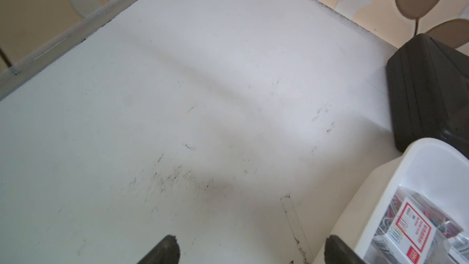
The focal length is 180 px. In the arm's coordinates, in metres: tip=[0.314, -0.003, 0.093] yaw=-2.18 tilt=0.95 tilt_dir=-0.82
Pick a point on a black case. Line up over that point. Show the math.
Black case: pixel (447, 92)
Spot straight below the gripper: (228, 241)
Error right in the picture ≈ 0.271 m
Error up in the picture ≈ 0.166 m
Picture right, in the arm's axes = (cos(yaw), sin(yaw)) = (cos(-2.18), sin(-2.18)) = (-0.572, -0.820)
Picture up, in the arm's axes = (-sin(yaw), cos(yaw)) = (0.820, -0.572)
Move = error right × picture right + error up × picture up = 0.271 × (-0.572, -0.820) + 0.166 × (0.820, -0.572) = (-0.019, -0.317) m
Goal = tip + move = (0.314, -0.003) + (-0.019, -0.317) = (0.295, -0.320) m
Distance to move = √((-0.019)² + (-0.317)²) = 0.318 m
Lined up already (within 0.02 m)? 0.318 ≥ 0.02, so no
